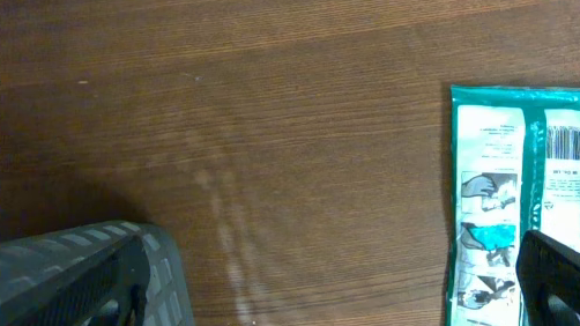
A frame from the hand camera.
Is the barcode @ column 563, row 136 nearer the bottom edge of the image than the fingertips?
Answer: nope
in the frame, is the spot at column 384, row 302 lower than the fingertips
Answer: yep
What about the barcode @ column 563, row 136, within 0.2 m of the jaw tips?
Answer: nope
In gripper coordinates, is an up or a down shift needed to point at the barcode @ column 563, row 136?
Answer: down
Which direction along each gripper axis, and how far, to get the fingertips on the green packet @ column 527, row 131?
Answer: 0.178 m to the right, 0.087 m down, 0.237 m forward
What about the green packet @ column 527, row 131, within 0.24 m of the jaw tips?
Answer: nope
